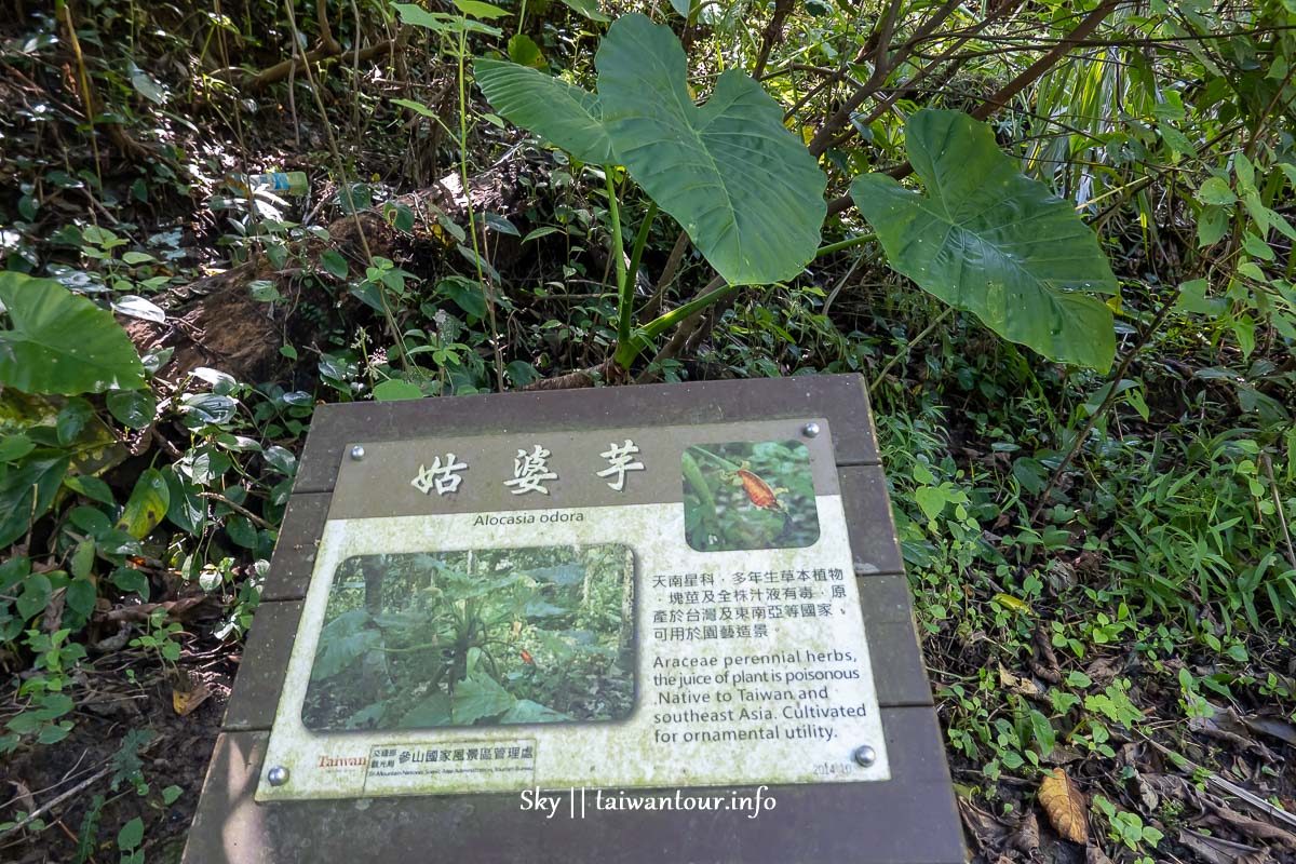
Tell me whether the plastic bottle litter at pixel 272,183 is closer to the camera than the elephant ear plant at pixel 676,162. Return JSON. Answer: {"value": false}
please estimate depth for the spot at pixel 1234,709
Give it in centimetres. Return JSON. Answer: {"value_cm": 153.3}
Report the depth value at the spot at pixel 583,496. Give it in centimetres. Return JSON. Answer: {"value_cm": 116.2}
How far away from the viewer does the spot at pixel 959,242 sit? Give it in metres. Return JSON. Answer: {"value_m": 1.301}
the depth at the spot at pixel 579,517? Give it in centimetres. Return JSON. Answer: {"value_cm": 114.4}
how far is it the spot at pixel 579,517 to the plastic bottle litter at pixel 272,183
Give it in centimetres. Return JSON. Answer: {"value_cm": 129.0}
